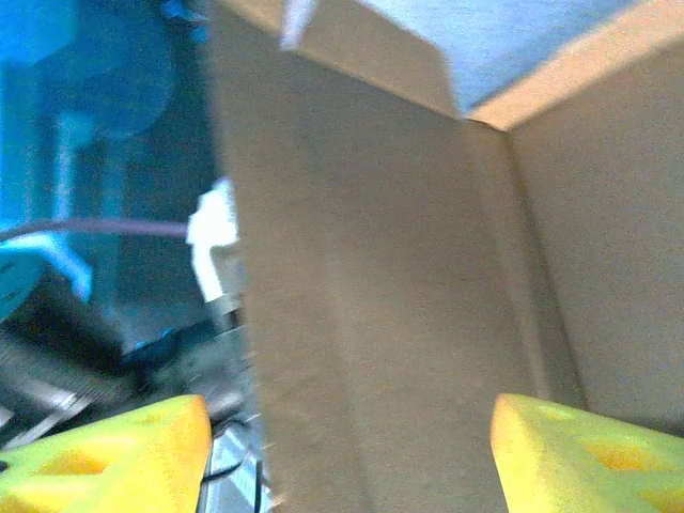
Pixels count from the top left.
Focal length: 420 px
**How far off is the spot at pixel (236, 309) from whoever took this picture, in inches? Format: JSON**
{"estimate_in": 8.0}

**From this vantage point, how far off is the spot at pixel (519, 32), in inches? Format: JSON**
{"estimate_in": 13.1}

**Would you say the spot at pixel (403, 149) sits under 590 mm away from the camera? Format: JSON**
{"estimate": true}

